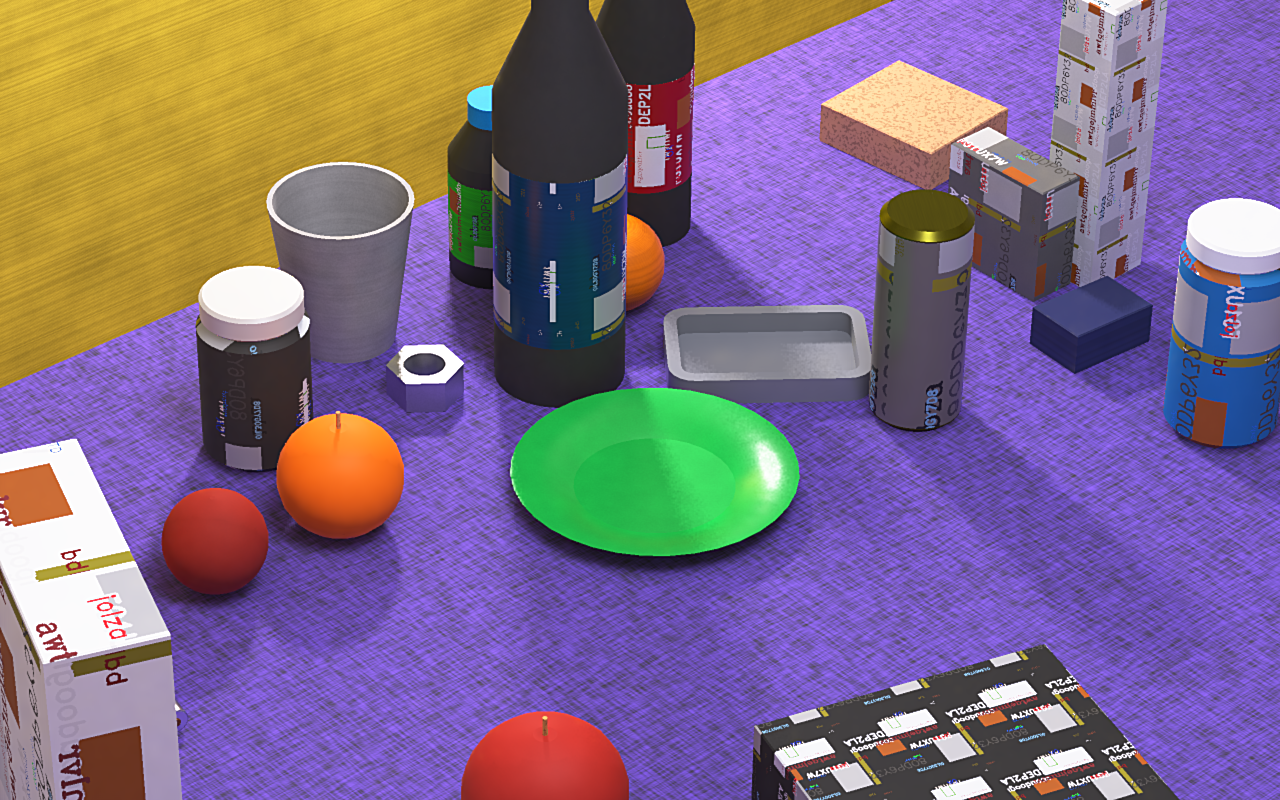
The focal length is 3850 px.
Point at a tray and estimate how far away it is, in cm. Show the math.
Position in the image: (768, 353)
Edges: (664, 356), (870, 352)
Size in the image = √((870 - 664)² + (356 - 352)²) = 206 px
Actual size ≈ 11.9 cm
Distance = focal length × actual size / size in the image = 3850 × 11.9 / 206 = 222.4 cm
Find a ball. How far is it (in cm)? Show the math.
Position in the image: (215, 541)
Edges: (161, 541), (268, 541)
Size in the image = 268 - 161 = 107 px
Actual size ≈ 5.6 cm
Distance = focal length × actual size / size in the image = 3850 × 5.6 / 107 = 201.5 cm
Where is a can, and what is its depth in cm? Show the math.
Position in the image: (921, 309)
Edges: (911, 431), (929, 189)
Size in the image = √((929 - 911)² + (431 - 189)²) = 243 px
Actual size ≈ 14.1 cm
Distance = focal length × actual size / size in the image = 3850 × 14.1 / 243 = 223.4 cm
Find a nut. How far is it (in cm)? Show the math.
Position in the image: (425, 378)
Edges: (386, 379), (463, 379)
Size in the image = 463 - 386 = 77 px
Actual size ≈ 4.4 cm
Distance = focal length × actual size / size in the image = 3850 × 4.4 / 77 = 220.0 cm
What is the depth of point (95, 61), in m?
2.533
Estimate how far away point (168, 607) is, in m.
2.045
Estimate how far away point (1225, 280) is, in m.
2.111
